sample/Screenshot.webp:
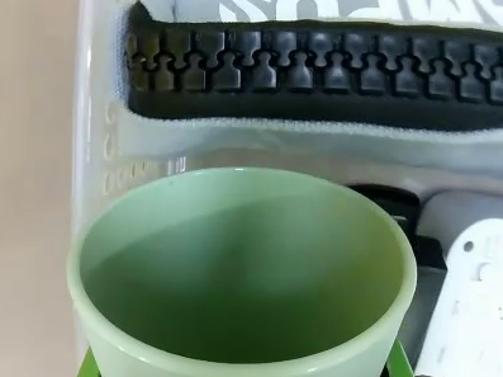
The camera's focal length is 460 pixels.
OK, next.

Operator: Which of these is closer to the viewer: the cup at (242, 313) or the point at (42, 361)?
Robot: The cup at (242, 313).
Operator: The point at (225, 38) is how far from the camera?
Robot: 10.7 cm.
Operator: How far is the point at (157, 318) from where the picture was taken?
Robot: 13.7 cm.
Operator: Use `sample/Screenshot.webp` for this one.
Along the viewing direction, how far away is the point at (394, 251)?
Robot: 10.5 cm.
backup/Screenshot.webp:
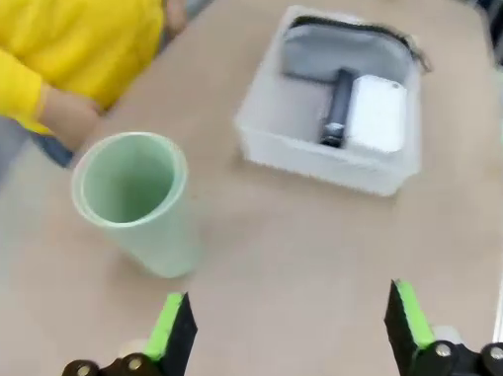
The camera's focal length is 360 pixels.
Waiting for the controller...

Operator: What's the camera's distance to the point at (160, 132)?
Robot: 49.6 cm.
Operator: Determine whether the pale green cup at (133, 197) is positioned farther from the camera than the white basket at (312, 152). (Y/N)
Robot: N.
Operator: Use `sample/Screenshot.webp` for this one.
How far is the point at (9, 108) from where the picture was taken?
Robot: 20.9 cm.
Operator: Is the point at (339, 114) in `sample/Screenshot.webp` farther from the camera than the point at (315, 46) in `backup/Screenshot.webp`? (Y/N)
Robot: N.
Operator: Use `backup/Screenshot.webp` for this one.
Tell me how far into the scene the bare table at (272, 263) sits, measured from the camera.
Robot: 39.9 cm.
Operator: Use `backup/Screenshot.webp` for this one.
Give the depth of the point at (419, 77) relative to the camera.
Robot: 57.1 cm.
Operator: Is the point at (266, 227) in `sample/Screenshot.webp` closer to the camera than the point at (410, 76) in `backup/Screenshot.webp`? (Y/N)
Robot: Y.
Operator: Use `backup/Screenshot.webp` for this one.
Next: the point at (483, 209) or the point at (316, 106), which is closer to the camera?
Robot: The point at (483, 209).
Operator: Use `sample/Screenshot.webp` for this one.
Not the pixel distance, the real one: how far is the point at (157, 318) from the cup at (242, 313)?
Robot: 2.9 cm.
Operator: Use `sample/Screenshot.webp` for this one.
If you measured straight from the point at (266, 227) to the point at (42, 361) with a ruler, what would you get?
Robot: 18.8 cm.
